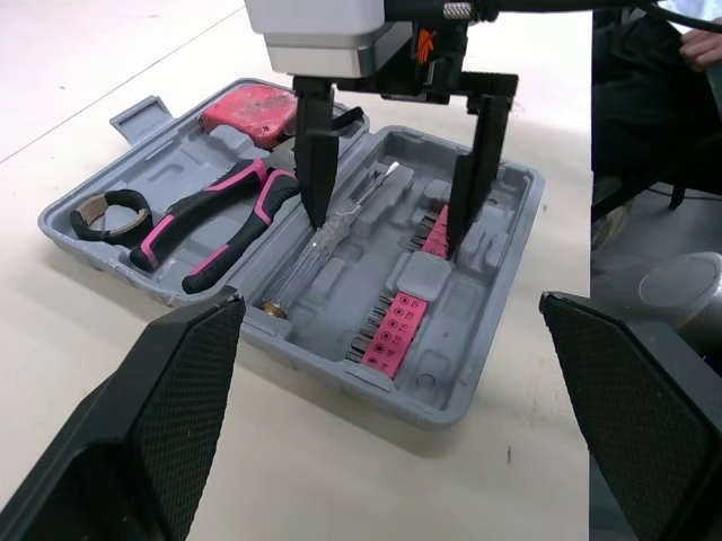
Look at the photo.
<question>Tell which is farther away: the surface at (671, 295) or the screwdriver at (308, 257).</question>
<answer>surface at (671, 295)</answer>
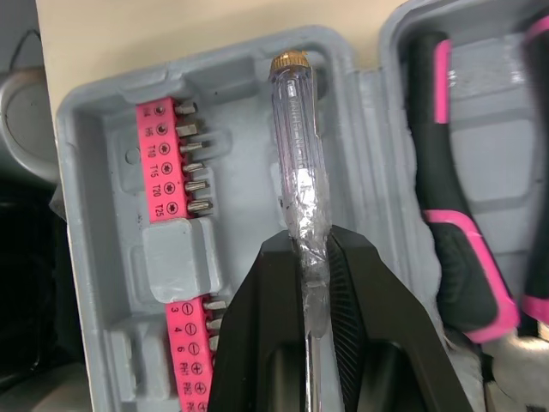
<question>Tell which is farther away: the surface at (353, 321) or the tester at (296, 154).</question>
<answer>tester at (296, 154)</answer>
